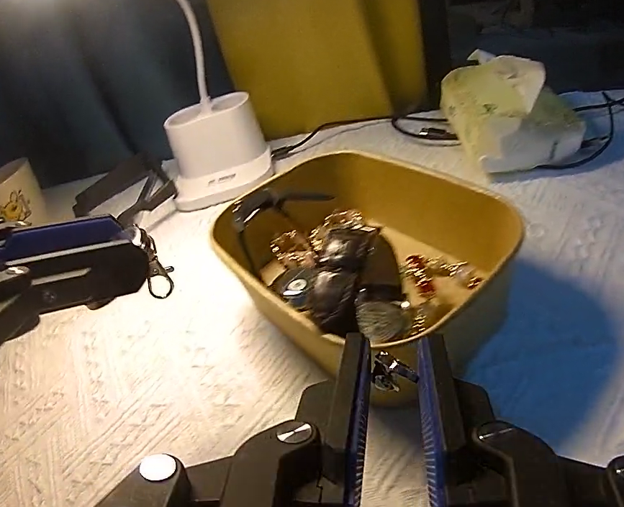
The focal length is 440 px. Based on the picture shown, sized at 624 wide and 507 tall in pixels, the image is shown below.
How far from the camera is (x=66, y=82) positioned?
460mm

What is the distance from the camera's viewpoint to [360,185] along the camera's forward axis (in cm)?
29.2

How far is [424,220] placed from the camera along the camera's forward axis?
25.8 centimetres

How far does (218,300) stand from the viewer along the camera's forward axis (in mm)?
289

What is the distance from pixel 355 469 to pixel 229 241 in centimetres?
20.2

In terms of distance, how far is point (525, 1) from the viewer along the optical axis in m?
0.364

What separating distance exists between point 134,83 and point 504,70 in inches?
15.79

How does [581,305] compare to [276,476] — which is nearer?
[276,476]

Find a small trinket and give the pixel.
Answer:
(390, 372)

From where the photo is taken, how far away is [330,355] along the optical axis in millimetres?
180

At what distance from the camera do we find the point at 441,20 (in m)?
0.392

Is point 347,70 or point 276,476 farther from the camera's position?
point 347,70

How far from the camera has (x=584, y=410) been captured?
15.6 centimetres

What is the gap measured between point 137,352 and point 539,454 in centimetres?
25.7

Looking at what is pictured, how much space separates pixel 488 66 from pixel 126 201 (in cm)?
39.2

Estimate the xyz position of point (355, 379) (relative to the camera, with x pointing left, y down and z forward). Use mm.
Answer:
(-9, 29, 98)

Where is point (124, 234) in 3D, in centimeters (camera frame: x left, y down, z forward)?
(7.8, -0.7, 17.2)

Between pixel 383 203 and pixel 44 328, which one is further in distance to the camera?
pixel 44 328
